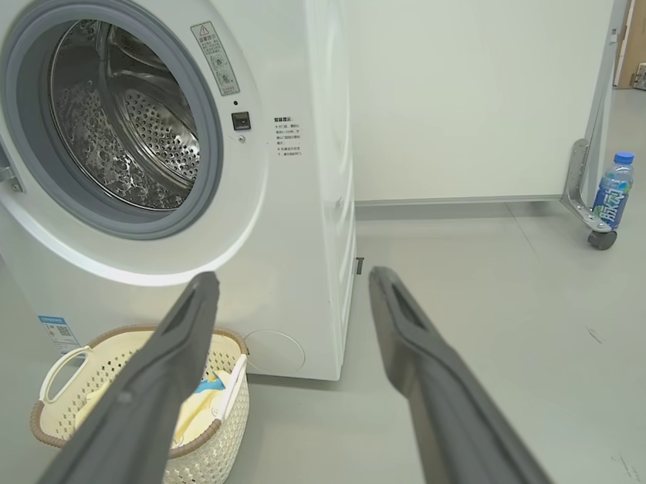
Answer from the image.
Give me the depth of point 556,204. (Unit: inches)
about 46.9 in
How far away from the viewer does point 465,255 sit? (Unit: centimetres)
about 99.5 cm
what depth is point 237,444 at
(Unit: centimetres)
about 55.5 cm
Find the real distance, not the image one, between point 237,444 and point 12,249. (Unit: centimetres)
about 49.5 cm
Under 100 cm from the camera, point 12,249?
yes
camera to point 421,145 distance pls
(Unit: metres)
about 1.063 m
